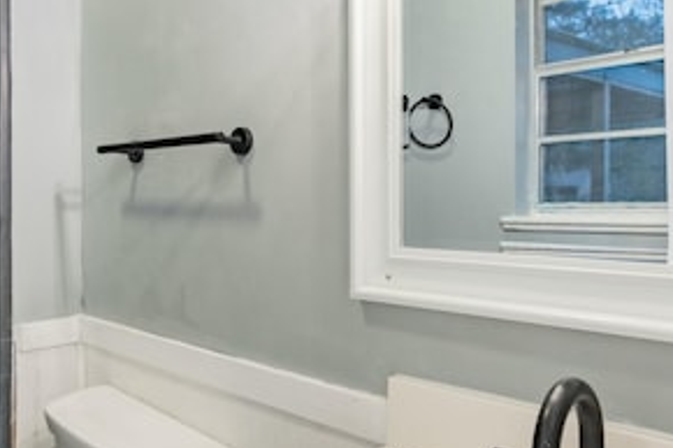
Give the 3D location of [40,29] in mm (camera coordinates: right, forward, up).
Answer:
(-702, 1466, 467)

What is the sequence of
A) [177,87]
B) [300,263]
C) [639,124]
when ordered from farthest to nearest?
[177,87] > [300,263] > [639,124]

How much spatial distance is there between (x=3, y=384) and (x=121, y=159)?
58cm

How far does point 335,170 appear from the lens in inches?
42.6

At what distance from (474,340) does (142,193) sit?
31.6 inches

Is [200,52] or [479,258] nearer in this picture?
[479,258]

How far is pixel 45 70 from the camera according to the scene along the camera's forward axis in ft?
4.84

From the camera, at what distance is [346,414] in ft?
3.45

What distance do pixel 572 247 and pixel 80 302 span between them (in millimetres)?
1135

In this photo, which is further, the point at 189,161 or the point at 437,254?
the point at 189,161

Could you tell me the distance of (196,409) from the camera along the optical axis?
1.28 m

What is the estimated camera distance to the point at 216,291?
4.13 ft

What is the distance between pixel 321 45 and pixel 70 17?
2.59 ft

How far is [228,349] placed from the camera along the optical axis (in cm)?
124

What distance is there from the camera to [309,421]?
1103mm

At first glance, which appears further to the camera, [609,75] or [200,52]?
[200,52]

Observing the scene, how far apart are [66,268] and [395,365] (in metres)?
0.90

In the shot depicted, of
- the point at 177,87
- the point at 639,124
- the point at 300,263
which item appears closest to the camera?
the point at 639,124

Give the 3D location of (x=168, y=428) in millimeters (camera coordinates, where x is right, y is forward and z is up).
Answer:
(-335, 1266, -405)

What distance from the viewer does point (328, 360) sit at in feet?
3.57

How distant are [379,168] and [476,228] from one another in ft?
0.54

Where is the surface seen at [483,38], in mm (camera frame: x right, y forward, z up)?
(186, 974, 251)

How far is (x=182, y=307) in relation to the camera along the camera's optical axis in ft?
4.34
